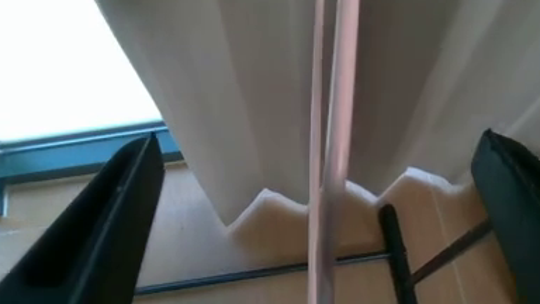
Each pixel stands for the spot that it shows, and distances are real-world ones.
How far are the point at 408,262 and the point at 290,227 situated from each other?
30.1 cm

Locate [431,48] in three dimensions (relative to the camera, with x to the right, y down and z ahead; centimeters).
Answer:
(22.1, -14.3, 62.9)

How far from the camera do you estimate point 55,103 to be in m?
1.07

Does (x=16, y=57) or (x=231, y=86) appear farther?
(x=16, y=57)

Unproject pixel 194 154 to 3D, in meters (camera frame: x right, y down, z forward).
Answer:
(-0.129, 0.003, 0.792)

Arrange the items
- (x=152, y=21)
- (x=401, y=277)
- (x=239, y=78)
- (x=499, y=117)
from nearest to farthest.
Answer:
(x=152, y=21) → (x=239, y=78) → (x=499, y=117) → (x=401, y=277)

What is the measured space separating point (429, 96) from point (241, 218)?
0.61 metres

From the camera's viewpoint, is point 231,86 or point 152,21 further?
point 231,86

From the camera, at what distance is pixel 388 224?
3.703ft

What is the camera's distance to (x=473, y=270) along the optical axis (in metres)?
1.10

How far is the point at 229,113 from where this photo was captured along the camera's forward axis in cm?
77.3

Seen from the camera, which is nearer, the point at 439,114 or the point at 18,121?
the point at 439,114

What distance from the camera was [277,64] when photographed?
2.087 feet

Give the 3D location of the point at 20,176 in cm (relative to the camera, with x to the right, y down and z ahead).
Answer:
(-63.3, 6.3, 118.5)

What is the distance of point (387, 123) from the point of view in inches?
33.75

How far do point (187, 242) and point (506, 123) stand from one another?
0.77 metres

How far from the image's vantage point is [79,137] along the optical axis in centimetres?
120.1

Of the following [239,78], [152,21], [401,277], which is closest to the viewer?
[152,21]

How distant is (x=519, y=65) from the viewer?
2.387 ft

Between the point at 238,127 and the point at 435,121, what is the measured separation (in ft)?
1.36

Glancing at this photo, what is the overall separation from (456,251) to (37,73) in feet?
2.85

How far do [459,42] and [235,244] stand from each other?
72.9cm

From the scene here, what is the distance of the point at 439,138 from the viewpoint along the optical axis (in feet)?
3.29
